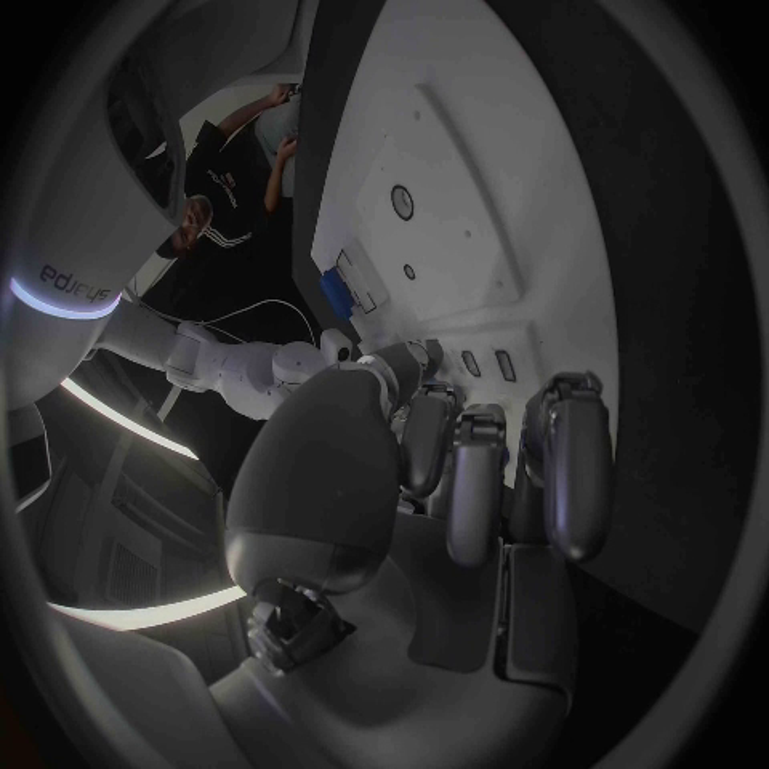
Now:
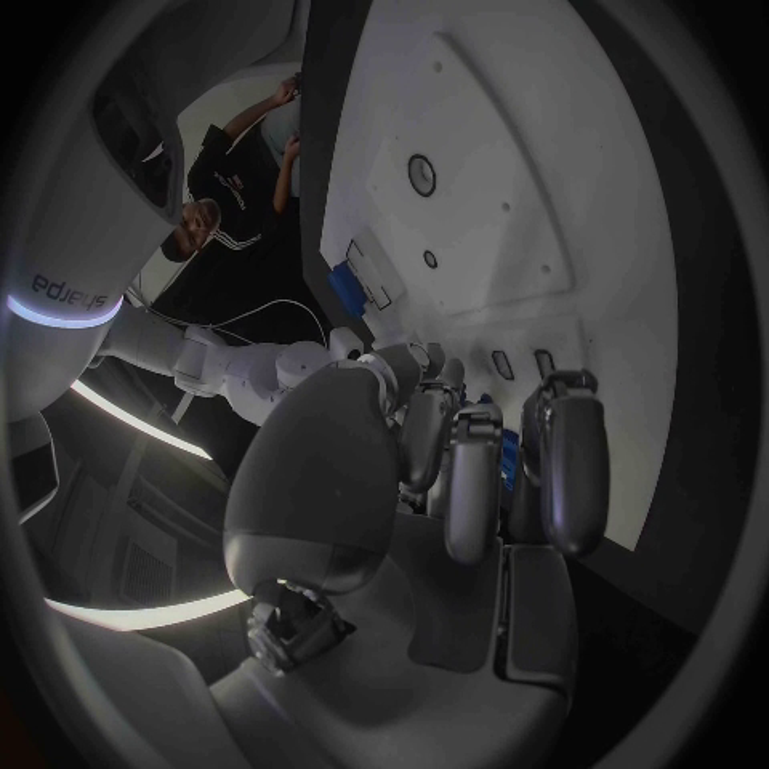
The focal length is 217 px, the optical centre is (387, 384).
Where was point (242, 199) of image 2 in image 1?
[234, 197]
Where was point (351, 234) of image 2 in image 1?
[341, 244]
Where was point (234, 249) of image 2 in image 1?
[224, 246]
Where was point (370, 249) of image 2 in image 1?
[358, 259]
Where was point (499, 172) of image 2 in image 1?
[462, 206]
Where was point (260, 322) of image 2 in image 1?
[248, 321]
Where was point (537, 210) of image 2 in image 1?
[492, 237]
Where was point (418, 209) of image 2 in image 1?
[400, 229]
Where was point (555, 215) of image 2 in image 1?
[507, 240]
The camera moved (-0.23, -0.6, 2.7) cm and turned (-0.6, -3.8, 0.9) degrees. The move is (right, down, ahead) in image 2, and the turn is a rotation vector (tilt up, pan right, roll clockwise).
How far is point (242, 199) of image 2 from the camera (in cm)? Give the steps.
In image 1: (234, 197)
Lens distortion: too large to triangulate
Estimated depth ≈ 83.7 cm
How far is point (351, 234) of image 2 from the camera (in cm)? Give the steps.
In image 1: (341, 244)
Lens distortion: too large to triangulate
Estimated depth ≈ 22.9 cm
